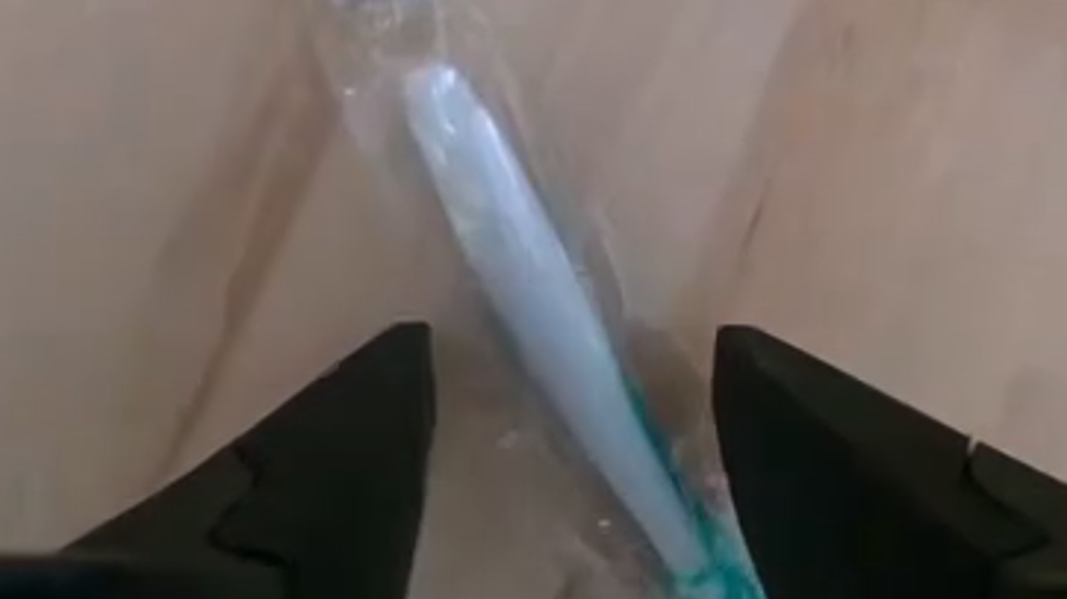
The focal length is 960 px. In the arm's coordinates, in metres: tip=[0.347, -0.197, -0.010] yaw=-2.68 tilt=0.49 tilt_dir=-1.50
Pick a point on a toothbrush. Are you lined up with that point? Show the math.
Toothbrush: pixel (505, 249)
Spot straight below the gripper: (576, 376)
Offset right in the image ≈ -0.011 m
Offset up in the image ≈ 0.014 m
Image right, in the arm's axes = (cos(yaw), sin(yaw)) = (cos(-2.68), sin(-2.68)) = (-0.895, -0.445)
Image up, in the arm's axes = (-sin(yaw), cos(yaw)) = (0.445, -0.895)
Move = offset right × image right + offset up × image up = -0.011 × (-0.895, -0.445) + 0.014 × (0.445, -0.895) = (0.016, -0.008) m
New position = tip + move = (0.347, -0.197) + (0.016, -0.008) = (0.363, -0.205) m
Length of the move = √(0.016² + (-0.008)²) = 0.018 m
Lined up (within 0.02 m)? 0.018 < 0.02, so yes
